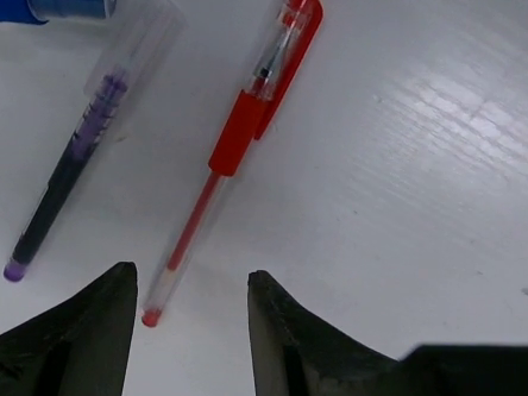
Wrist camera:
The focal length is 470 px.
gripper tip distance to the red pen at x=300, y=16: 88mm
